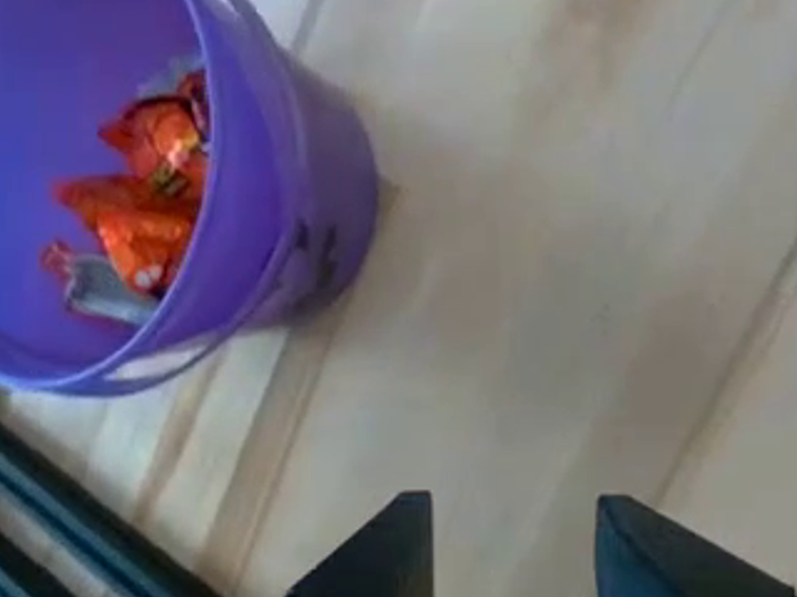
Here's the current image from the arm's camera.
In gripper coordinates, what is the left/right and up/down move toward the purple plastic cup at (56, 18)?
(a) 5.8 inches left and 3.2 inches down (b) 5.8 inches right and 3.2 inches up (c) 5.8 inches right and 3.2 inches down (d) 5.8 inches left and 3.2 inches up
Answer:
(d)
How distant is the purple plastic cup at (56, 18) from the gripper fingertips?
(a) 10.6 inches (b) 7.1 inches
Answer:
(a)
